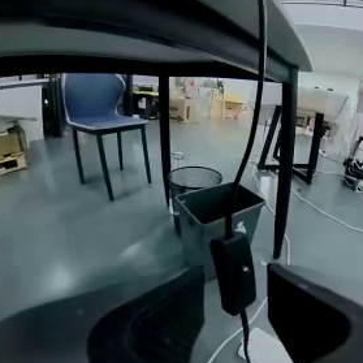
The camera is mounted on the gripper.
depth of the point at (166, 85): 767 millimeters
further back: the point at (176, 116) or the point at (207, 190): The point at (176, 116)
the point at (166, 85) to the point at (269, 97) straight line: 876 millimeters
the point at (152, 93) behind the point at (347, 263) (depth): 3236 millimeters
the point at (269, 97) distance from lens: 1246 millimeters
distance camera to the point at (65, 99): 1140 millimeters
